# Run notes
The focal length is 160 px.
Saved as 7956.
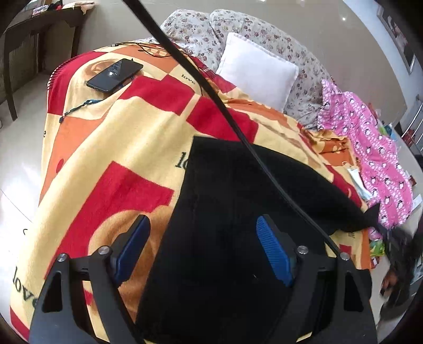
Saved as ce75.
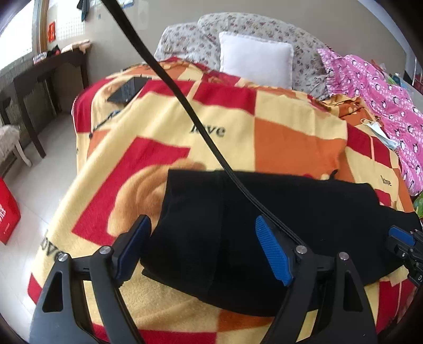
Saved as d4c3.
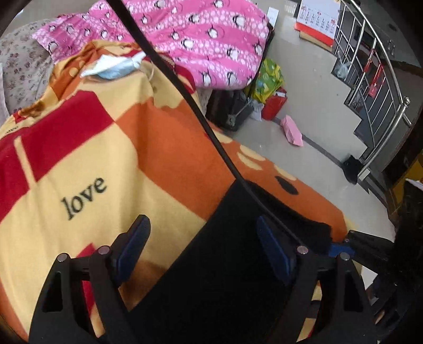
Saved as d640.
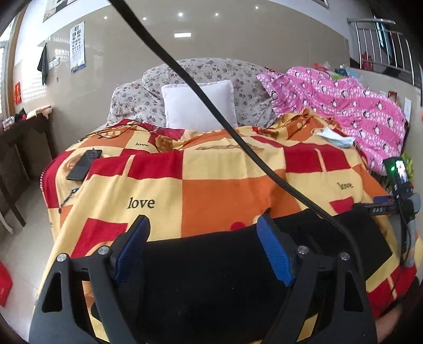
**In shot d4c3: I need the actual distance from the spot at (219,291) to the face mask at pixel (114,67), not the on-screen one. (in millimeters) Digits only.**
361

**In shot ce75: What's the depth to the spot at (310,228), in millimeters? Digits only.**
121

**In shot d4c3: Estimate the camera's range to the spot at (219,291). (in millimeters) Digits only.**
91

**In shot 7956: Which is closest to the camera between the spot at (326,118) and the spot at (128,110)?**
spot at (128,110)

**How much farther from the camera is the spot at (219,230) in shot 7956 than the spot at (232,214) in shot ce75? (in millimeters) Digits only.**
28

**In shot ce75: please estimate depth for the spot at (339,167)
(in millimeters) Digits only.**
194

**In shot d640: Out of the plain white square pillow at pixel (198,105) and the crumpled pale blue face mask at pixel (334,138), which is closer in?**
crumpled pale blue face mask

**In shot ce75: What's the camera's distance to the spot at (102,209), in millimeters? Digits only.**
149

